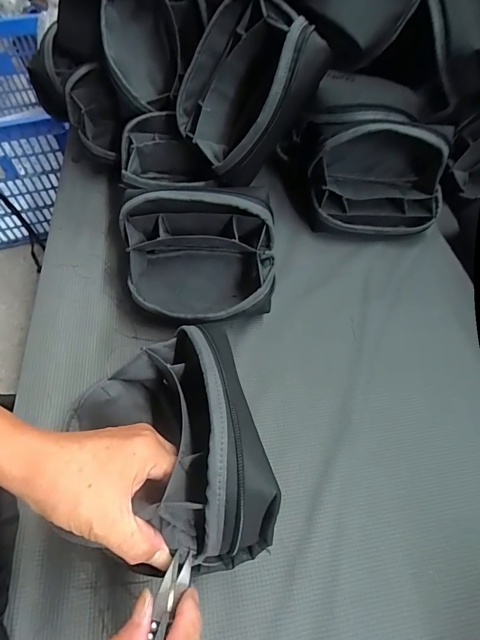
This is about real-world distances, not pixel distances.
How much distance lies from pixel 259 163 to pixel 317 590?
1.341ft

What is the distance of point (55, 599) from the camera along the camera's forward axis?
0.290m

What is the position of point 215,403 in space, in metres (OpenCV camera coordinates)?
(-0.015, 0.053, 0.225)

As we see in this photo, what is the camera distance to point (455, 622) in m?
0.292

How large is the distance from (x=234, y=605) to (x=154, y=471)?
156mm

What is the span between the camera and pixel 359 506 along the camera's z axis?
33.2 cm

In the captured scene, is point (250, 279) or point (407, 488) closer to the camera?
point (407, 488)

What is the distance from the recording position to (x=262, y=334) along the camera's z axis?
1.359ft

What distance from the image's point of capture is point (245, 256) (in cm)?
42.5

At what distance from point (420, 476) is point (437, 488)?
1.8 cm

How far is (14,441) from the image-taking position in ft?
0.674

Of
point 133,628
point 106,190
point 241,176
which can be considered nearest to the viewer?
point 133,628

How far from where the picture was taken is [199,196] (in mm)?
362

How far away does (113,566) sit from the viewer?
303 millimetres

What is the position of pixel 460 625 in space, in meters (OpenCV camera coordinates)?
(0.180, 0.249, 0.292)

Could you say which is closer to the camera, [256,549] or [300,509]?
[256,549]

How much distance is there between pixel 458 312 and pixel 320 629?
373 mm

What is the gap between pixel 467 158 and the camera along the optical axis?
1.646 ft

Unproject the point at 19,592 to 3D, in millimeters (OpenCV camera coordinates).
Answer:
(-178, 220, 291)

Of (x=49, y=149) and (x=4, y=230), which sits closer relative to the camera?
(x=49, y=149)

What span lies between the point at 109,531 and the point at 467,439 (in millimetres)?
361

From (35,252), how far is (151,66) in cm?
142.2

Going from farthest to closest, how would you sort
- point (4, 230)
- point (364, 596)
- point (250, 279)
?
point (4, 230), point (250, 279), point (364, 596)
